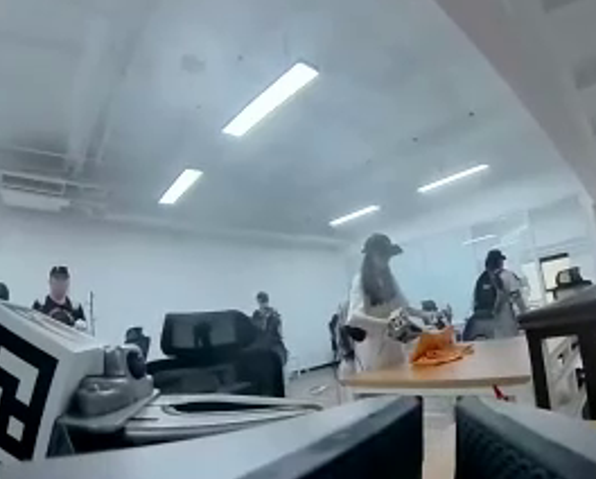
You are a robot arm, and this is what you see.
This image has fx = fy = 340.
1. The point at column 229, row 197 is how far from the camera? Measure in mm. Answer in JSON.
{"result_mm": 7036}
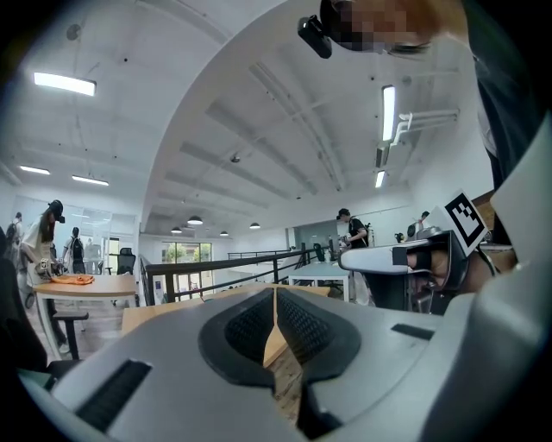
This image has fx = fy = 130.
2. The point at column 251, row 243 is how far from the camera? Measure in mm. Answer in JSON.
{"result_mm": 7401}
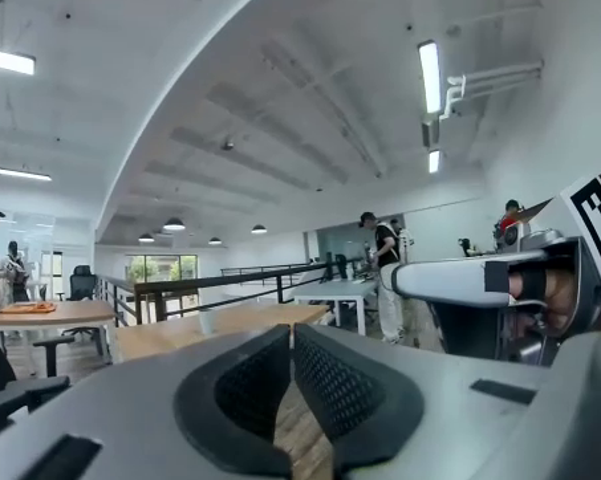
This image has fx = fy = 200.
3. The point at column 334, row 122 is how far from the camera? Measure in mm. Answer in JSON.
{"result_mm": 3188}
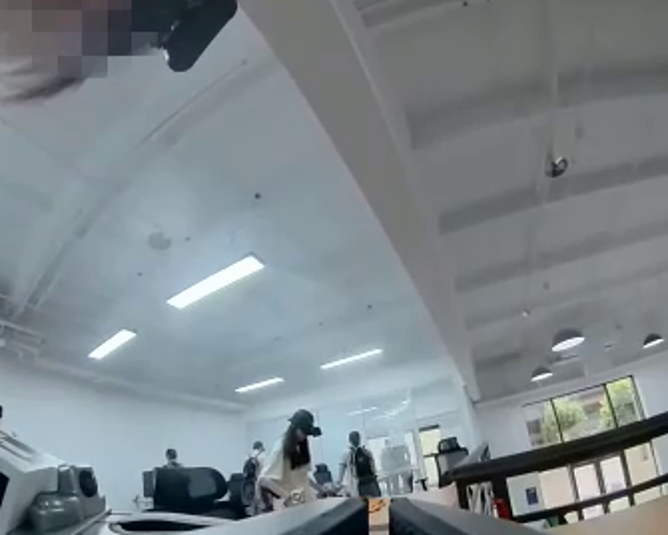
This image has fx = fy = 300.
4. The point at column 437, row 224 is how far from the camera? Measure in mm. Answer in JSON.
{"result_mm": 3857}
